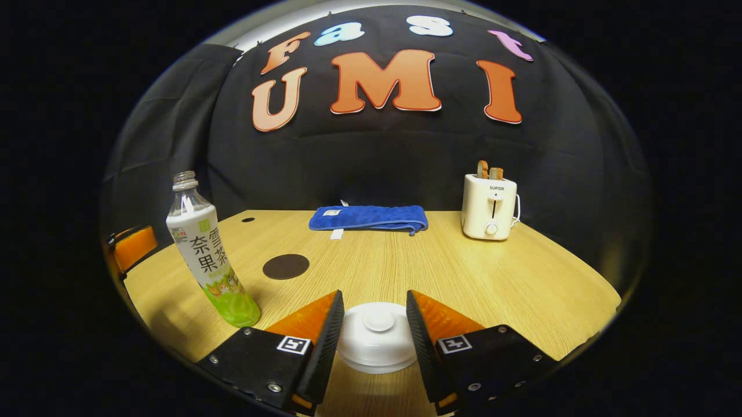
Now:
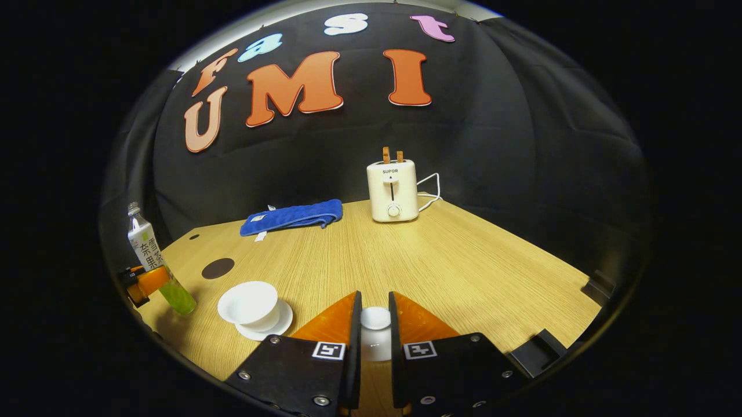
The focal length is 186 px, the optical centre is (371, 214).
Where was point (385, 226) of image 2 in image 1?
[478, 243]
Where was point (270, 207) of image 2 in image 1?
[343, 202]
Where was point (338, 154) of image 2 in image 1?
[430, 159]
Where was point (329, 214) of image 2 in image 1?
[418, 221]
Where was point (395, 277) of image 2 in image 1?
[507, 297]
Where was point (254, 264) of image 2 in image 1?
[337, 268]
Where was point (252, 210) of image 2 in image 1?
[322, 202]
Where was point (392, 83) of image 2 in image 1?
[487, 95]
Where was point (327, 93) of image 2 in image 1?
[424, 93]
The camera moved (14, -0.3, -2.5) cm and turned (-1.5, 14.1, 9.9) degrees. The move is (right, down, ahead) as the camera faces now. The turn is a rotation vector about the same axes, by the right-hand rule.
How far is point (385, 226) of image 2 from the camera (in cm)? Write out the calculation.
Same point in image 1: (478, 243)
Lens distortion: too large to triangulate
Estimated depth ~ 50.4 cm
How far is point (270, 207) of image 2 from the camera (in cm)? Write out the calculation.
Same point in image 1: (343, 202)
Lens distortion: too large to triangulate
Estimated depth ~ 73.2 cm
